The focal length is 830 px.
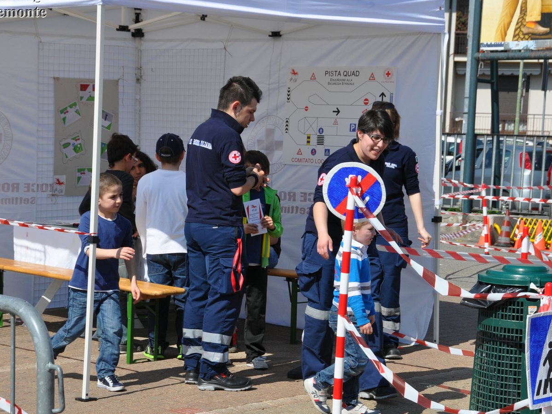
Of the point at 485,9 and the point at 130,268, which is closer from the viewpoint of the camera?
the point at 130,268

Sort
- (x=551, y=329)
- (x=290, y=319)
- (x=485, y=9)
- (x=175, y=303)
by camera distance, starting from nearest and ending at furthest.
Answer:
(x=551, y=329) < (x=175, y=303) < (x=290, y=319) < (x=485, y=9)

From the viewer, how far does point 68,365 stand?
6.62m

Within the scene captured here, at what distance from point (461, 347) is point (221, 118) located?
3330mm

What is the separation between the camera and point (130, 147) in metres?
7.14

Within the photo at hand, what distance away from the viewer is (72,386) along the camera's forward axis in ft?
19.6

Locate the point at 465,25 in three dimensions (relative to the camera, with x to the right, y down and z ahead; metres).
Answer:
(9.53, -9.12, 42.20)

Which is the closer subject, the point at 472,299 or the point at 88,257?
the point at 472,299

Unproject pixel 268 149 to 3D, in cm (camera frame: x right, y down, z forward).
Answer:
(-8, -59, 858)

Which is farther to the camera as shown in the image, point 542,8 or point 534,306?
point 542,8

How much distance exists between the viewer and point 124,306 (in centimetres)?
731

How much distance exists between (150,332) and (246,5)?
2.86 metres

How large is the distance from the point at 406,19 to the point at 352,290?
275 centimetres

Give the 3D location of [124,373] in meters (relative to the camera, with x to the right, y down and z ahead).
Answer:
(-1.17, 1.29, 6.44)

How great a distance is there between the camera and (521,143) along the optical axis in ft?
59.2

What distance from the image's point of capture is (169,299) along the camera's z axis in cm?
739

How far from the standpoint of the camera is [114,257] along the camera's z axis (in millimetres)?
5758

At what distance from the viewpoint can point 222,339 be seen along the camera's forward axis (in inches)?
231

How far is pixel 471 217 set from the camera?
1715 centimetres

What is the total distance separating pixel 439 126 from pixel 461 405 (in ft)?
8.97

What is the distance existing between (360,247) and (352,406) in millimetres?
1082

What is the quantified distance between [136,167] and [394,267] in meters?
2.51

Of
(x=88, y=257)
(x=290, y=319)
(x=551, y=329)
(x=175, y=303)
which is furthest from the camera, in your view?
(x=290, y=319)
